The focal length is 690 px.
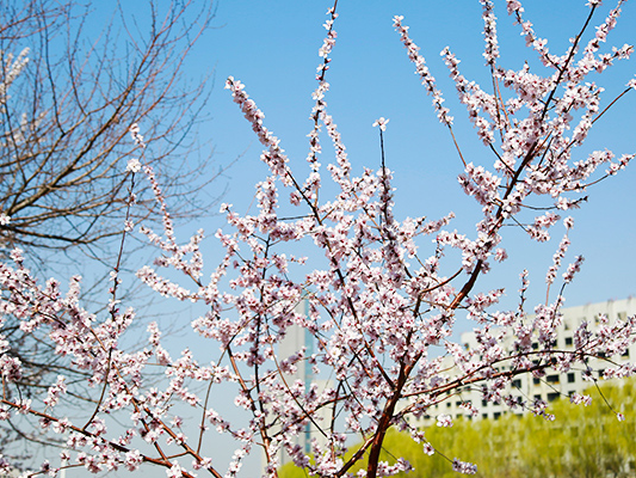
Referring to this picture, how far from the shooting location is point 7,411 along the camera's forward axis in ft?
10.5

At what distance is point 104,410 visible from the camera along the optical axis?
3.24 metres

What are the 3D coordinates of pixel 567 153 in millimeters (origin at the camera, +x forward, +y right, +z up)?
(3165, 1178, 403)

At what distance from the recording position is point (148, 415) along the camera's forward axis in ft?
10.6

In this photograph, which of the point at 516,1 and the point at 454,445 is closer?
the point at 516,1

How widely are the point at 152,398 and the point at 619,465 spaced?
3618cm

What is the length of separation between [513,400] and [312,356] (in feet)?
3.55

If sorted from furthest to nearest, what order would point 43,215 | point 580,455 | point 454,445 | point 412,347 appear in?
point 454,445, point 580,455, point 43,215, point 412,347

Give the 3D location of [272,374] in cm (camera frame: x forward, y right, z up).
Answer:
(384, -25, -75)

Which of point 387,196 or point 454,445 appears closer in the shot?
point 387,196

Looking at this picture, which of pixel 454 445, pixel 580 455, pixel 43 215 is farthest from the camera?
pixel 454 445

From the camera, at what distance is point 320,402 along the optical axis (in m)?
3.61

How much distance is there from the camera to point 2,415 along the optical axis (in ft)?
10.4

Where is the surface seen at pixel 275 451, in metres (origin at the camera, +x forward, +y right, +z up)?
(3.33, -0.20, -1.02)

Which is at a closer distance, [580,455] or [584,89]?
[584,89]

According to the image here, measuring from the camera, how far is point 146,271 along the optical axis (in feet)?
12.8

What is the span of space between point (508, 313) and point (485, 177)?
83 centimetres

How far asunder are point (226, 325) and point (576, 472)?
37.6 metres

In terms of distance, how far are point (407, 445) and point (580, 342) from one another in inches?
1819

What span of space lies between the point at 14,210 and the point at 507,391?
4.21m

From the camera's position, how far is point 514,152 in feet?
10.1

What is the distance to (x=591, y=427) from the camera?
3498 cm

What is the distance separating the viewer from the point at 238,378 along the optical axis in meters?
3.52
